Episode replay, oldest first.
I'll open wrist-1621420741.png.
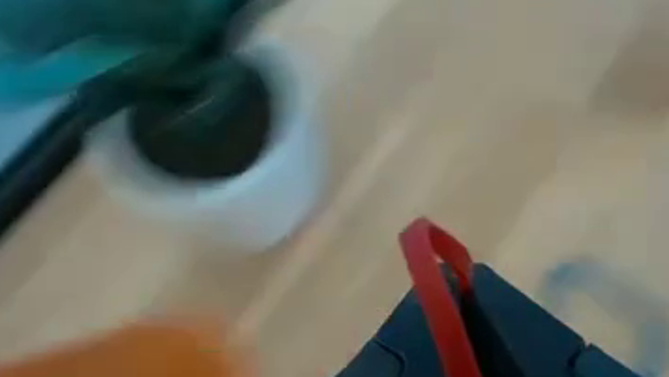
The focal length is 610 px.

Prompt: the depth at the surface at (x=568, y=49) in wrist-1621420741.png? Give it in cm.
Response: 37.3cm

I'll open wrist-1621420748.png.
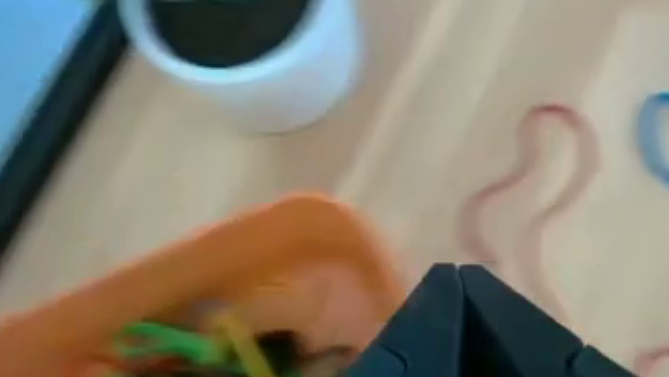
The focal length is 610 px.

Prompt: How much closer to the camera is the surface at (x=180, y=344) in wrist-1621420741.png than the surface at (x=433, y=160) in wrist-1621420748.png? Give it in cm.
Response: 5.5cm

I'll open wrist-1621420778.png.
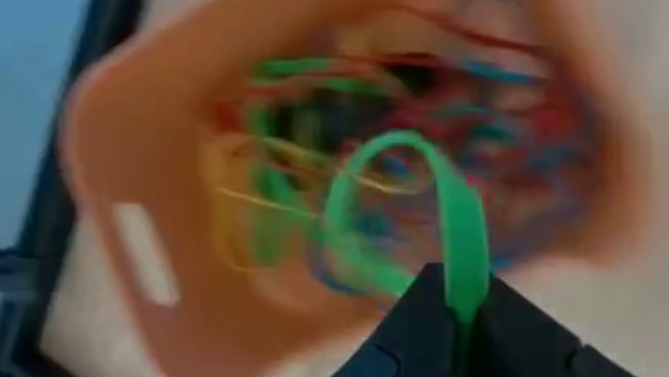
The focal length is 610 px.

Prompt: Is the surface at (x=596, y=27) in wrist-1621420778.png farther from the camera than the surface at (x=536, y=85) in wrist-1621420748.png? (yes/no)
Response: no

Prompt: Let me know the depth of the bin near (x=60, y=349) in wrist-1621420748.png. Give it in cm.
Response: 29.4cm

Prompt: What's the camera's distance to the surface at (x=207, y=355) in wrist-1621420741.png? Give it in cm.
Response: 25.7cm

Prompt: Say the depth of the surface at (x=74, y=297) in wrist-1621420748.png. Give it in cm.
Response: 24.8cm

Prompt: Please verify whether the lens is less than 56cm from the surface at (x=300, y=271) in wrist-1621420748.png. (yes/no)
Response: yes

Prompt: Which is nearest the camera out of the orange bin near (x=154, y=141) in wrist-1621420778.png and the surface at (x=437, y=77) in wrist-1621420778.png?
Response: the surface at (x=437, y=77) in wrist-1621420778.png

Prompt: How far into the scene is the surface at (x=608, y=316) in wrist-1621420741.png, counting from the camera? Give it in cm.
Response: 30.0cm

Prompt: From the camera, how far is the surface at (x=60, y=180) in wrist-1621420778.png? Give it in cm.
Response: 35.1cm

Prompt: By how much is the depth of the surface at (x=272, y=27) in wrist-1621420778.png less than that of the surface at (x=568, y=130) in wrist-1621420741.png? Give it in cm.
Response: 9.1cm

